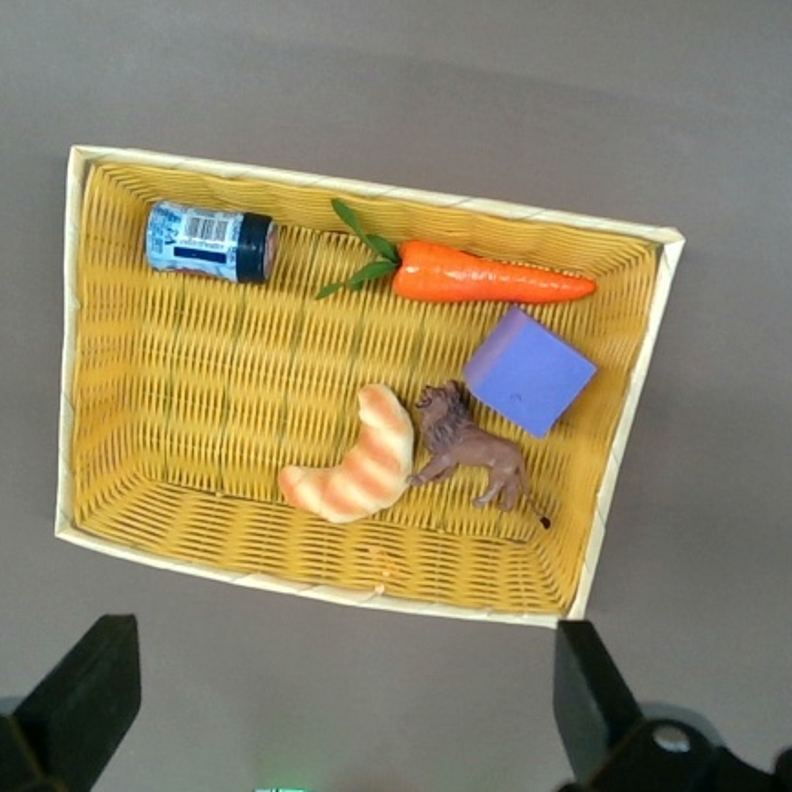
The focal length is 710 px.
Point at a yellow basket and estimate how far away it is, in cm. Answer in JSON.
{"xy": [203, 383], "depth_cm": 53.5}
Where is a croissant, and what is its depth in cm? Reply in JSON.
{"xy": [370, 480], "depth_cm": 51.7}
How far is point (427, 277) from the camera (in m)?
0.478
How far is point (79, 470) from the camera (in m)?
0.500
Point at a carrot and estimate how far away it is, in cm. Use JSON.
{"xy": [430, 273], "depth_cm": 47.8}
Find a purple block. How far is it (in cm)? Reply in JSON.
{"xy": [525, 370], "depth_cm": 47.1}
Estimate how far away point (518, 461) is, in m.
0.521
